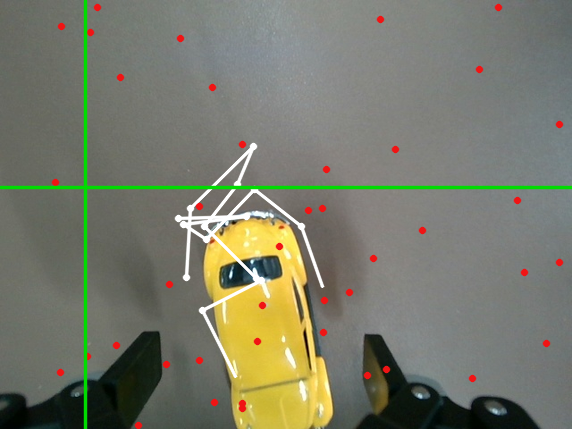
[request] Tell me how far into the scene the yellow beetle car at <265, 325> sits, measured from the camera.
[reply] 0.142 metres
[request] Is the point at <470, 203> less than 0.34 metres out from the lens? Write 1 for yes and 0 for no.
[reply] 1
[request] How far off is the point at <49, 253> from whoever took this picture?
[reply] 0.169 metres
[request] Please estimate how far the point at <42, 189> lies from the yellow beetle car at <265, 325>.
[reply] 0.127 metres
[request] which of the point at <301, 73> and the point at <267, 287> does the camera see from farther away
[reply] the point at <301, 73>
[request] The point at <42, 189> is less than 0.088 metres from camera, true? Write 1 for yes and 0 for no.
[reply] 0
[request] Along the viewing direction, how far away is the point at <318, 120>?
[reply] 0.168 metres
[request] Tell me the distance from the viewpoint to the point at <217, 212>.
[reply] 0.169 metres
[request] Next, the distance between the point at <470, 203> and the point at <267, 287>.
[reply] 0.110 metres
